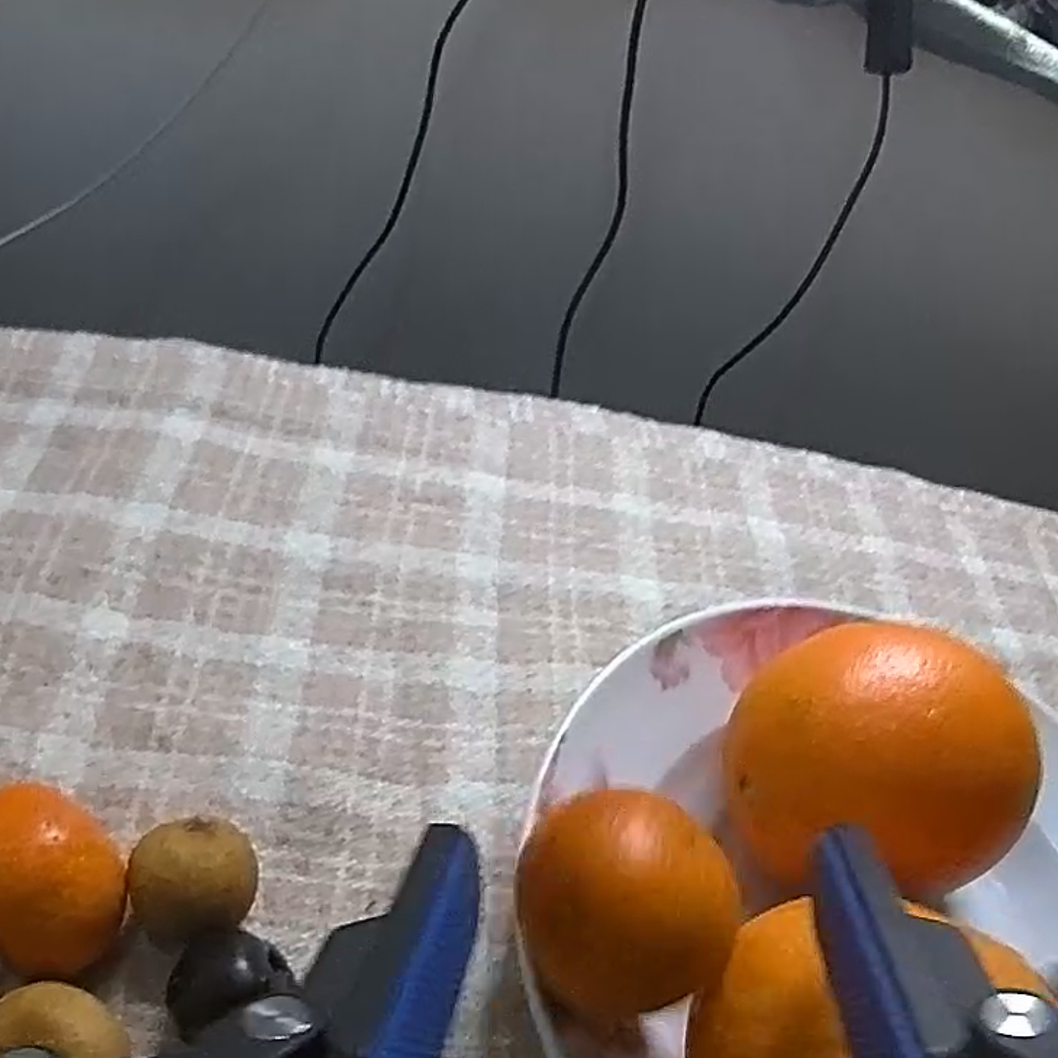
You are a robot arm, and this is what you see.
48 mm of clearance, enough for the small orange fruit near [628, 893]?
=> Yes
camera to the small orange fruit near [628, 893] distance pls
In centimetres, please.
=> Its depth is about 13 cm.
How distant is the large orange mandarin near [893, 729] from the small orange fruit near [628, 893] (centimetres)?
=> Straight line: 7 cm.
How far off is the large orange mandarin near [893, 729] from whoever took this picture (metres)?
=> The depth is 0.17 m.
